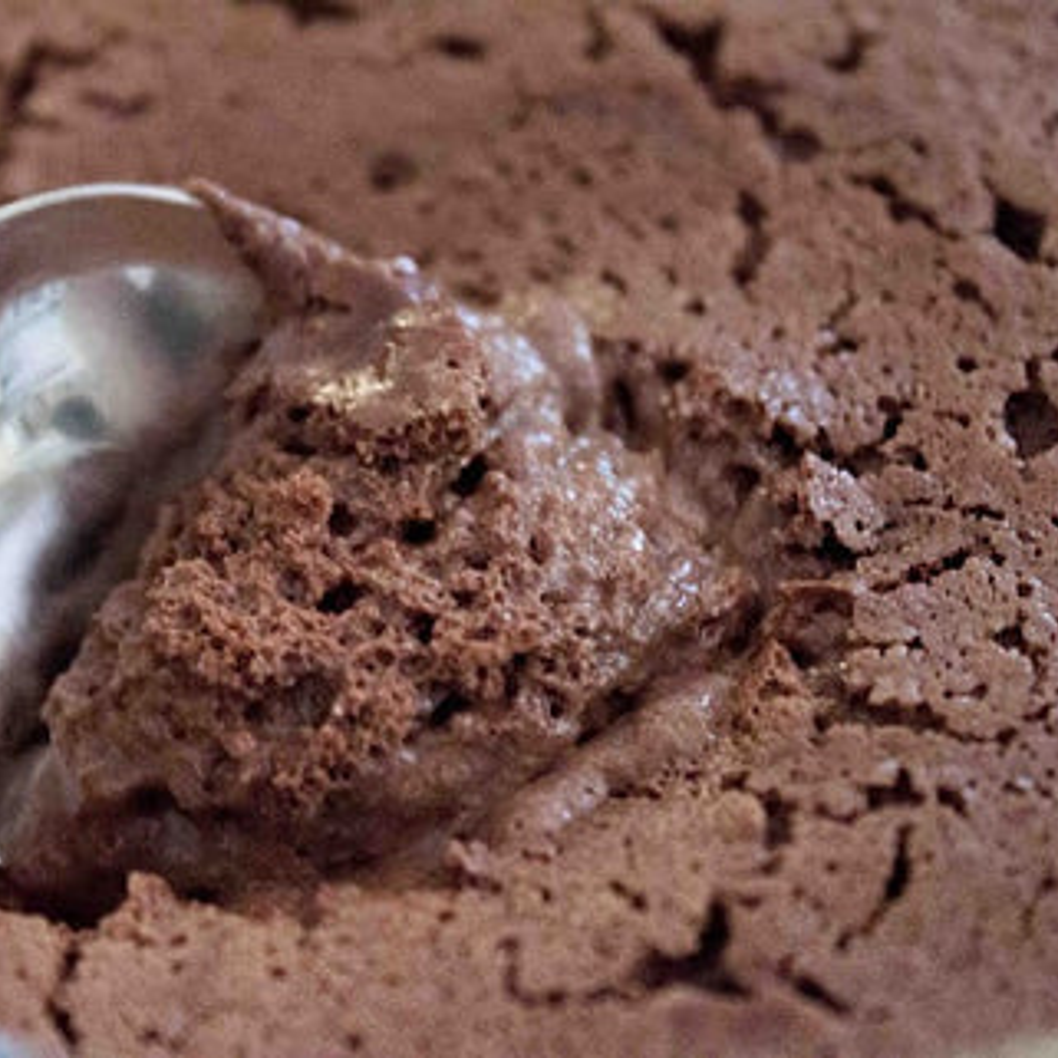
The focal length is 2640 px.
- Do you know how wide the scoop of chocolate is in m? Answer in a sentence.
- The breadth of the scoop of chocolate is about 0.046 m.
